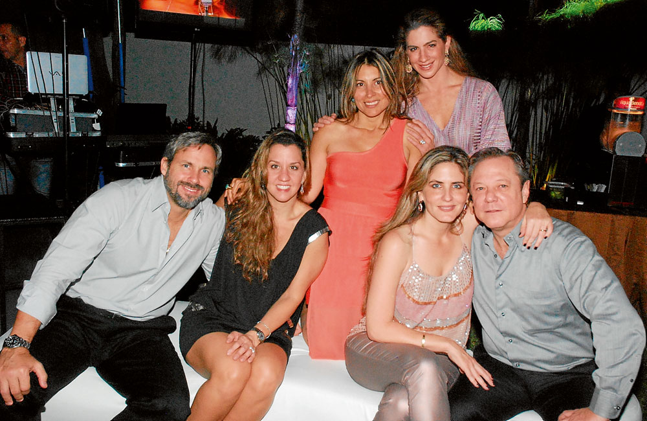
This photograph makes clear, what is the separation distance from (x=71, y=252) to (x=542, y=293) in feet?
5.81

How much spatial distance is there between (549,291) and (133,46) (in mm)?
6289

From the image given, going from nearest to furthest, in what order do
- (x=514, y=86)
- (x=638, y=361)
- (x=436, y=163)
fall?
(x=638, y=361), (x=436, y=163), (x=514, y=86)

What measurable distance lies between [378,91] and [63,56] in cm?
221

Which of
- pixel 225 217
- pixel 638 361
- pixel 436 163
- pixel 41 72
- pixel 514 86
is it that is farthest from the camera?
pixel 514 86

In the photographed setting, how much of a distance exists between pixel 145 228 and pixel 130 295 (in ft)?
0.91

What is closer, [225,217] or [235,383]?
[235,383]

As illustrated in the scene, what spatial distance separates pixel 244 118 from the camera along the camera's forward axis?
665cm

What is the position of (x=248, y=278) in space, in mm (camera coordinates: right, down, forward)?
(-315, 288, 2160)

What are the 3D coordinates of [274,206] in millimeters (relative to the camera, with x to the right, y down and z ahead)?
(-220, -16, 2273)

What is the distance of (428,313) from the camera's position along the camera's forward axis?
1.97m

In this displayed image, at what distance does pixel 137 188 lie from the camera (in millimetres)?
2152

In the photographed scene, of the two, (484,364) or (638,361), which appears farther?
(484,364)

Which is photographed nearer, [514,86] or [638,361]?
[638,361]

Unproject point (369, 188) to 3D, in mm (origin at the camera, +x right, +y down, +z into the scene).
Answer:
(221, -103, 2445)

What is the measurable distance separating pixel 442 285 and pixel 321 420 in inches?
28.2

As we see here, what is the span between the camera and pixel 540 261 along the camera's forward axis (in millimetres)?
1896

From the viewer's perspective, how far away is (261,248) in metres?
2.16

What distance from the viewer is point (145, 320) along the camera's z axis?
84.7 inches

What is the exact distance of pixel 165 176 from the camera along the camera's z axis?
215 centimetres

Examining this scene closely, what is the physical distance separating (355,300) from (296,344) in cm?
36

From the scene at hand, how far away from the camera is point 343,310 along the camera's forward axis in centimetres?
237

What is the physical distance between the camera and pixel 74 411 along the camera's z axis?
79.3 inches
